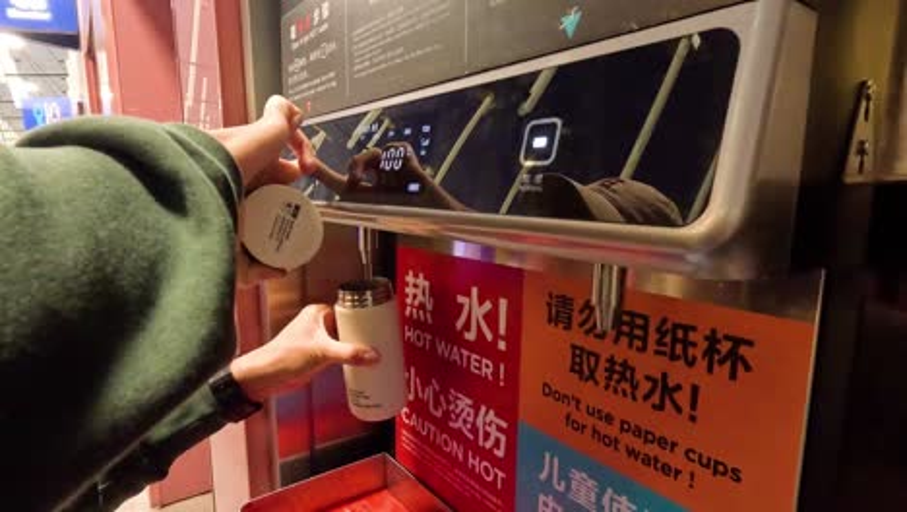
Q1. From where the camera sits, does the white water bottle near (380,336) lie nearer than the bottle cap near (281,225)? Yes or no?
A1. No.

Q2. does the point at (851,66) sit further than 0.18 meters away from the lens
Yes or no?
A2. Yes.

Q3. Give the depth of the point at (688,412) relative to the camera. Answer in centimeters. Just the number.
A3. 51.7

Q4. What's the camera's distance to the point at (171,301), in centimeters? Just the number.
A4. 31.6

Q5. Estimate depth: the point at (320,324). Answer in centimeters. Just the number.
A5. 68.7

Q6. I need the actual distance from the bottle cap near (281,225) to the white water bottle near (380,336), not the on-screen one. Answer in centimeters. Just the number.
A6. 15.6

